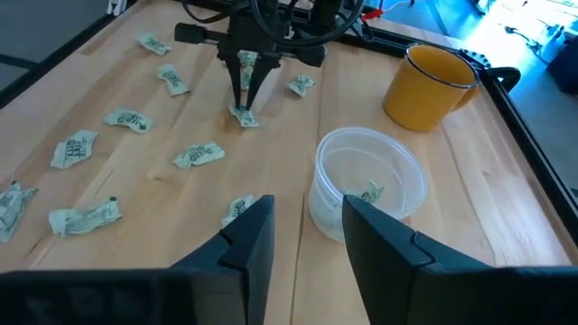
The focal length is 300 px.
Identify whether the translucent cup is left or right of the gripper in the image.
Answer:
right
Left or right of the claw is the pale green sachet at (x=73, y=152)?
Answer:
left
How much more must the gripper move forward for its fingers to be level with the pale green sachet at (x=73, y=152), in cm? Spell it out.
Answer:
twenty centimetres
